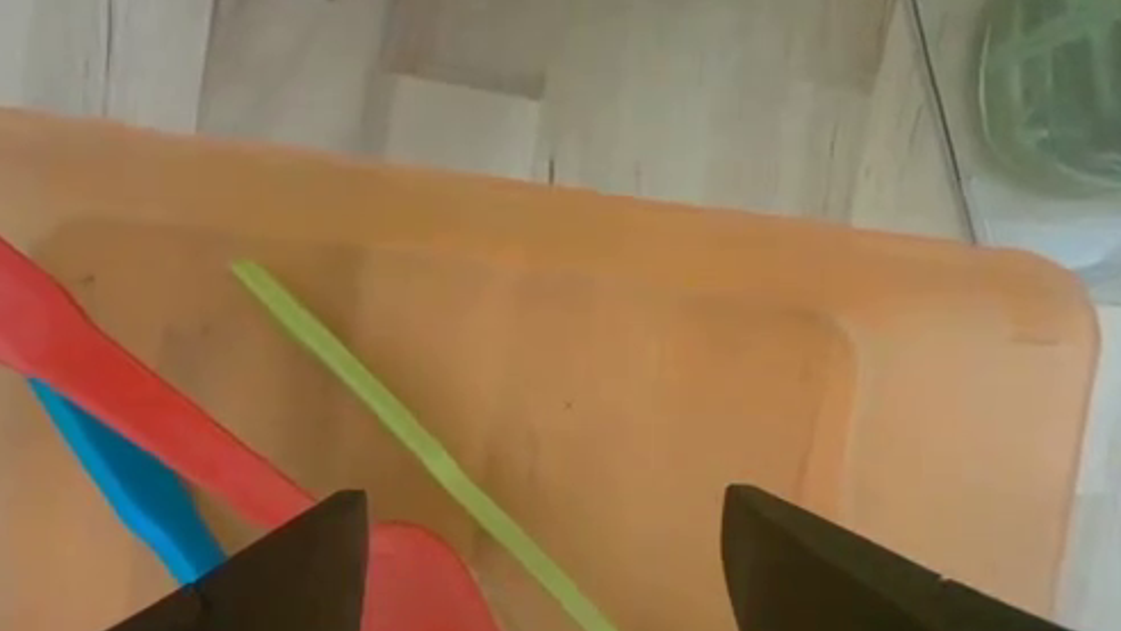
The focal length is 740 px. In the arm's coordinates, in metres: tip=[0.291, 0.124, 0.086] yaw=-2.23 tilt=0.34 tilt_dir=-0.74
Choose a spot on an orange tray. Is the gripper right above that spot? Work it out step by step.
Orange tray: at (898, 433)
Where the gripper would land: (510, 451)
Gap right in the image ≈ 0.114 m
Gap up in the image ≈ 0.005 m
Image right, in the arm's axes = (cos(yaw), sin(yaw)) = (cos(-2.23), sin(-2.23)) = (-0.612, -0.790)
Image up, in the arm's axes = (-sin(yaw), cos(yaw)) = (0.790, -0.612)
Move = gap right × image right + gap up × image up = 0.114 × (-0.612, -0.790) + 0.005 × (0.790, -0.612) = (-0.066, -0.093) m
Target = tip + move = (0.291, 0.124) + (-0.066, -0.093) = (0.225, 0.031) m
Length of the move = √((-0.066)² + (-0.093)²) = 0.114 m
Lined up (within 0.02 m)? 0.114 ≥ 0.02, so no
